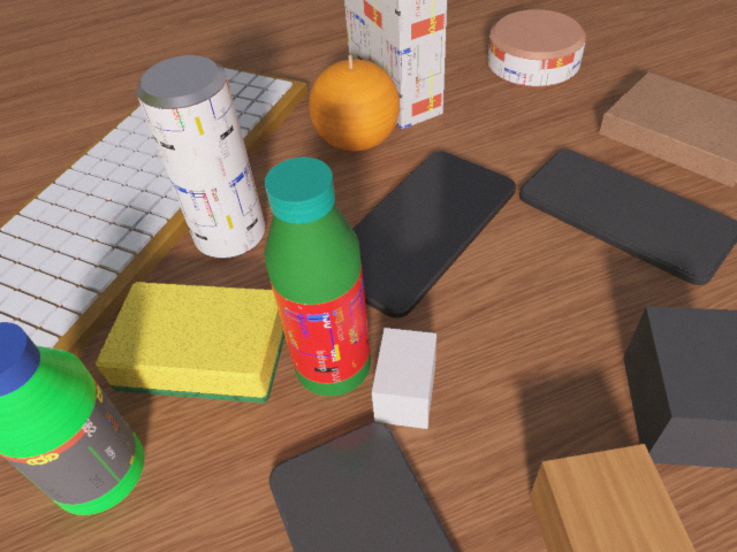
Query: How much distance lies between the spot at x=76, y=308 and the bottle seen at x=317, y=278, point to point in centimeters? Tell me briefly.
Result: Around 20.2 centimetres.
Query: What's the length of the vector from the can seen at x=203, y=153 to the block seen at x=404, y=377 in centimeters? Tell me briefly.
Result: Around 18.0 centimetres, point to point.
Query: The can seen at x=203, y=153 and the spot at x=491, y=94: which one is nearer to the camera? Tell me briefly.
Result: Going with the can seen at x=203, y=153.
